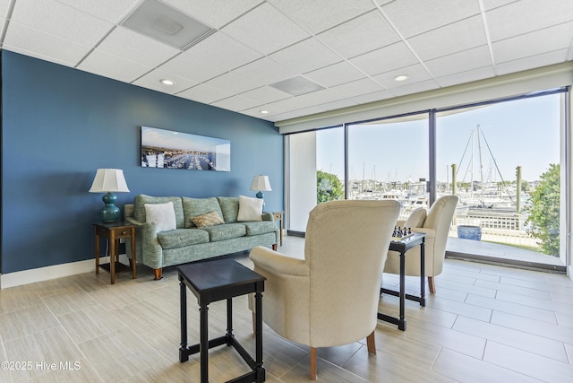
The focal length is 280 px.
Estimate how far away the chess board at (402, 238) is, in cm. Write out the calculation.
Endpoints: (391, 238), (413, 235)
Real span ≈ 19.8 cm
Span in pixels = √((413 − 391)² + (238 − 235)²) = 22 px
Distance = focal length × real span ÷ span in pixels = 280 × 19.8 ÷ 22 = 252.0 cm
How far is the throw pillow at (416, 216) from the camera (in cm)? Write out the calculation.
Endpoints: (404, 226), (426, 209)
Real span ≈ 29.9 cm
Span in pixels = √((426 − 404)² + (226 − 209)²) = 28 px
Distance = focal length × real span ÷ span in pixels = 280 × 29.9 ÷ 28 = 299.0 cm
